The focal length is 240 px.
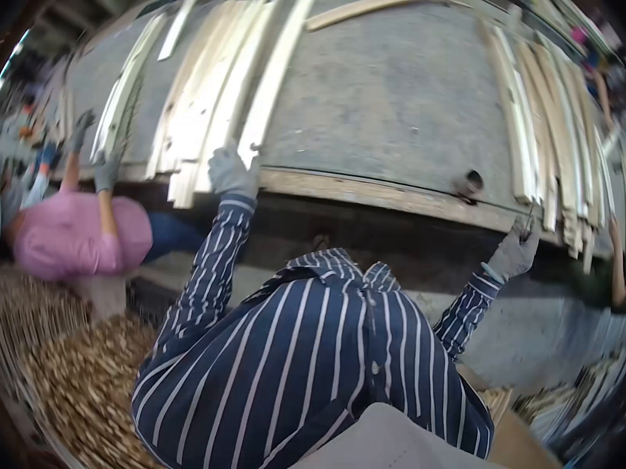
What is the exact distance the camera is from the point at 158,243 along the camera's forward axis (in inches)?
36.86

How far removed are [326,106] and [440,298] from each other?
1.248 metres

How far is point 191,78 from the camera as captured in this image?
0.522m

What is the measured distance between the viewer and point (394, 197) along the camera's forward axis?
531 mm

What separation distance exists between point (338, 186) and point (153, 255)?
0.928 meters

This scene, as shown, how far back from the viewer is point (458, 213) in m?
0.520

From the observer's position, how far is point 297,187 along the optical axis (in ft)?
1.809

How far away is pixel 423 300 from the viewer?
1278 mm

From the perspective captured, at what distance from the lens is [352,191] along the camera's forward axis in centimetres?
53.7

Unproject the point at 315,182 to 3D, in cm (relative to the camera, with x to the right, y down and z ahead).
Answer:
(0.5, -11.9, 54.3)

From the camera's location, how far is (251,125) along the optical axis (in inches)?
20.67

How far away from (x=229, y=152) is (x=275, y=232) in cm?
96.5

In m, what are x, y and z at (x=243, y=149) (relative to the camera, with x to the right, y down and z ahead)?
(-0.163, -0.200, 0.521)

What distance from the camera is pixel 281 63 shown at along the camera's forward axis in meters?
0.524

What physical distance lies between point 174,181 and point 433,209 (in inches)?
25.52

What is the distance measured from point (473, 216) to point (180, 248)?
3.793 ft

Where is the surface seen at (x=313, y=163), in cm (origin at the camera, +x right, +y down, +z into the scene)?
(0.1, -16.5, 54.2)
